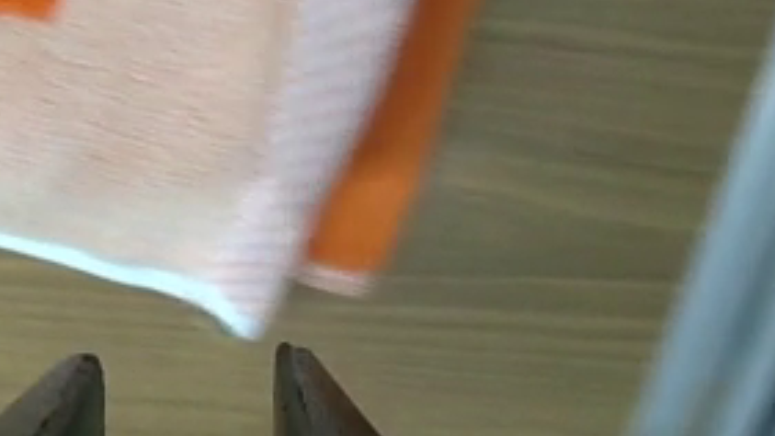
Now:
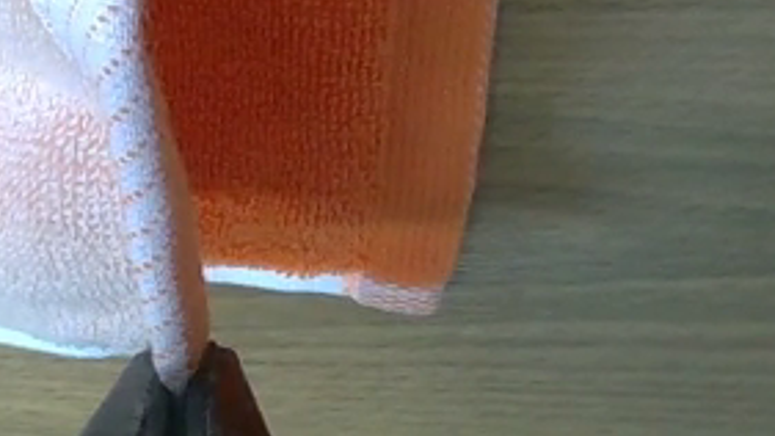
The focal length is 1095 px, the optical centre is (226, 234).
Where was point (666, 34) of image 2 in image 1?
[593, 73]
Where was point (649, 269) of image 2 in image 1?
[546, 266]
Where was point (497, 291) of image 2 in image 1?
[417, 276]
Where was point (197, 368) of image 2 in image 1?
on the gripper
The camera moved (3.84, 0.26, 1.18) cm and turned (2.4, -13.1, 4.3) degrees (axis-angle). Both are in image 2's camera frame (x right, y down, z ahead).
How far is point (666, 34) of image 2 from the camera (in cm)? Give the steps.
In image 1: (593, 73)
Lens distortion: small
Without the rotation = (593, 73) rotated by (-2.4, 13.1, -4.3) degrees = (883, 65)
Disparity in x = 883 − 666 = 217 px
Pixels from centre = 883 − 226 = 657 px
Depth = (focal length × move right − pixels from centre × move ahead) ÷ disparity = (1095 × 3.84 − 657 × 1.18) ÷ 217 = (4204.8 − 775.26) ÷ 217 = 3429.54 ÷ 217 = 15.8 cm
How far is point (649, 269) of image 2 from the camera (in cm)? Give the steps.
In image 1: (546, 266)
Lens distortion: small
Without the rotation = (546, 266) rotated by (-2.4, 13.1, -4.3) degrees = (847, 281)
Disparity in x = 847 − 649 = 198 px
Pixels from centre = 847 − 226 = 621 px
Depth = (focal length × move right − pixels from centre × move ahead) ÷ disparity = (1095 × 3.84 − 621 × 1.18) ÷ 198 = (4204.8 − 732.78) ÷ 198 = 3472.02 ÷ 198 = 17.5 cm
